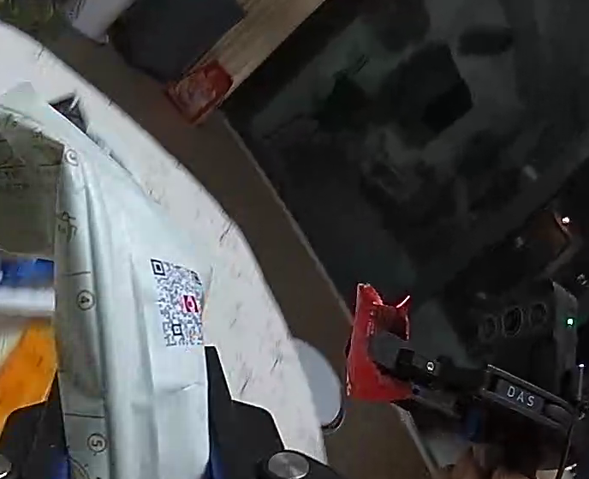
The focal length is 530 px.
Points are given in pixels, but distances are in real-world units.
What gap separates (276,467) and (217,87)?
2.927m

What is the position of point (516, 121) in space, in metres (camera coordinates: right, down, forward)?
(1.351, -0.664, 2.906)

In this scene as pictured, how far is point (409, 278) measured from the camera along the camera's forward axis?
3037 millimetres

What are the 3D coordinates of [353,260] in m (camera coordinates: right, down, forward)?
(0.357, 0.119, 3.152)

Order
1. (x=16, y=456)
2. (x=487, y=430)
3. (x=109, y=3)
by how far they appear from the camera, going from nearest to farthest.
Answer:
1. (x=16, y=456)
2. (x=487, y=430)
3. (x=109, y=3)

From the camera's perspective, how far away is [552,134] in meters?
2.822

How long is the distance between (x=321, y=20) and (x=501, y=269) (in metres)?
1.882

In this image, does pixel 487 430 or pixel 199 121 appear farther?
pixel 199 121

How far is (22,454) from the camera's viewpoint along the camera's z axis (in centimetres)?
7.4

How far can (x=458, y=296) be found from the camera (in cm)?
290.1

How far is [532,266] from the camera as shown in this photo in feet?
9.208

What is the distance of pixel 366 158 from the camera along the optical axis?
318.2 centimetres

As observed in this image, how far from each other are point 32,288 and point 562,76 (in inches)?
127.98

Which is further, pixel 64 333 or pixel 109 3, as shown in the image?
pixel 109 3

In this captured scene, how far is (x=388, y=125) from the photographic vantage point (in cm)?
315.7

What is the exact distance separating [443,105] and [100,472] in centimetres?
323.7

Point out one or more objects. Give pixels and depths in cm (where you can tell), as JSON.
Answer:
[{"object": "dark window wall", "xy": [497, 152]}, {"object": "long pale grey-green snack pouch", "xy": [111, 325], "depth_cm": 8.2}, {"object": "orange packet", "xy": [5, 400]}]

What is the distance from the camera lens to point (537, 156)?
2852 millimetres
